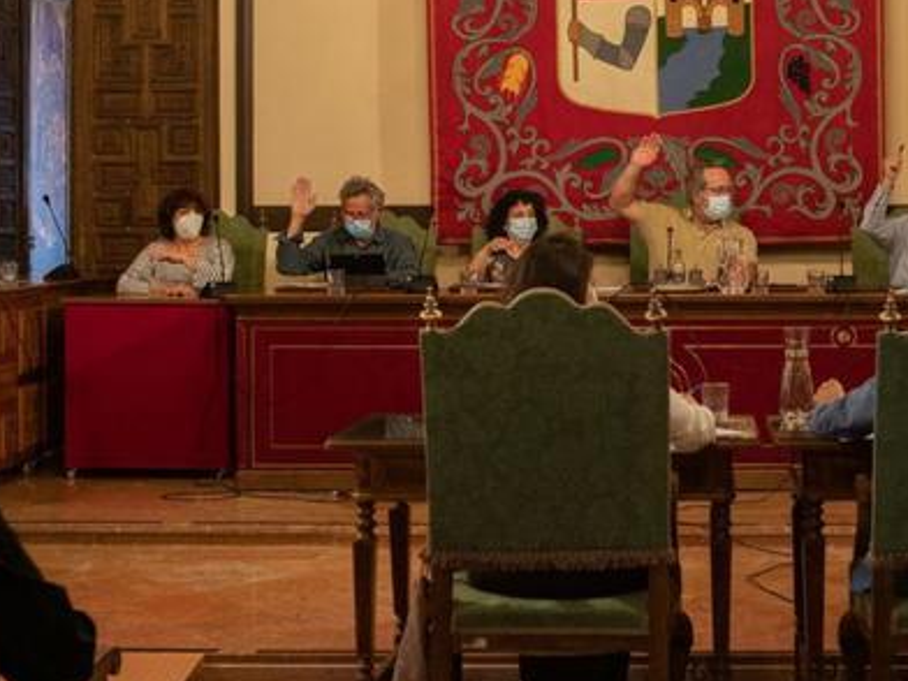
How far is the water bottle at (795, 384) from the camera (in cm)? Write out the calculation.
Edge pixels: (801, 326), (792, 429)
Physical size ≈ 25.6 cm
Apparent size = √((801 − 792)² + (429 − 326)²) = 103 px
Focal length ≈ 1700 px
Distance = focal length × physical size / apparent size = 1700 × 25.6 / 103 = 422.5 cm
